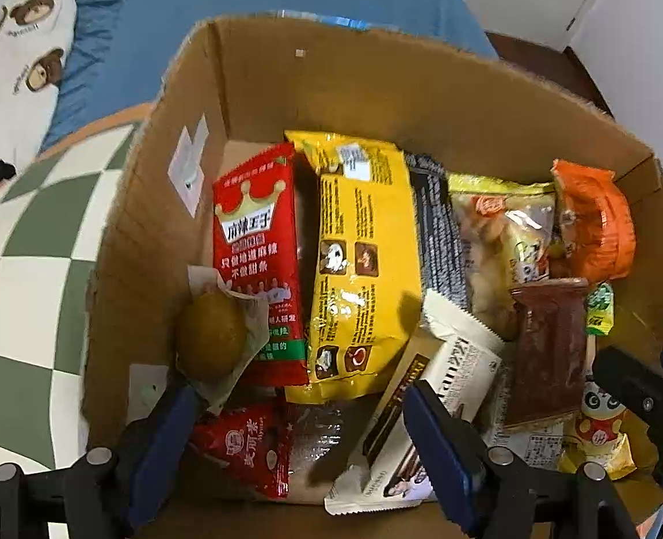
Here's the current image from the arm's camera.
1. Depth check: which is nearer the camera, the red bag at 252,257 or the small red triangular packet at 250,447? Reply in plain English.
Should be the small red triangular packet.
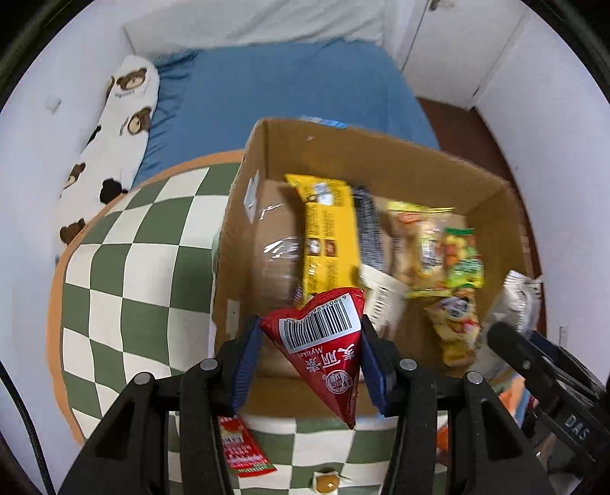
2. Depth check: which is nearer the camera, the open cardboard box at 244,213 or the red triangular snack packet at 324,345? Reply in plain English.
Should be the red triangular snack packet.
